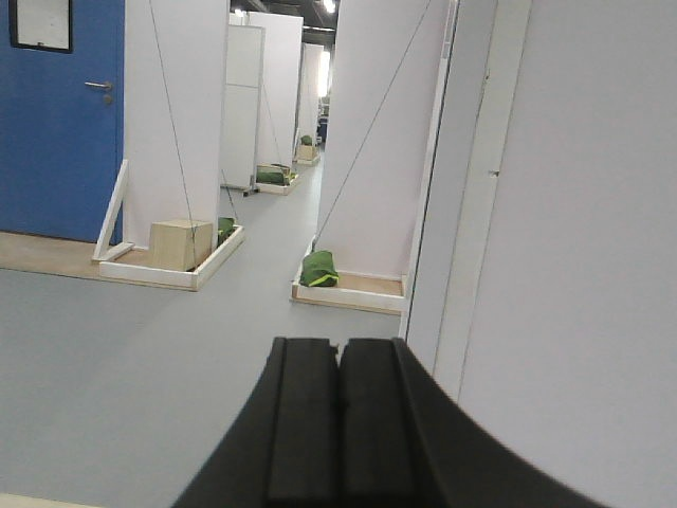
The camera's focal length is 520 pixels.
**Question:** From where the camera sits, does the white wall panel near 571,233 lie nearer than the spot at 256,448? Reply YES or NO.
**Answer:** NO

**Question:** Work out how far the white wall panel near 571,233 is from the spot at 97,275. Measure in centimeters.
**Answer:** 282.1

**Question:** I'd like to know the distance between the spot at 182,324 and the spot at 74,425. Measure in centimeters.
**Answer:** 78.6

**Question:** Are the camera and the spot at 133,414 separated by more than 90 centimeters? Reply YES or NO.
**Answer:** YES

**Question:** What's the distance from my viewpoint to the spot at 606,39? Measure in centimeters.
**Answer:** 46.5

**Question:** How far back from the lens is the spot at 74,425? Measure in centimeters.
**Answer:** 162.0

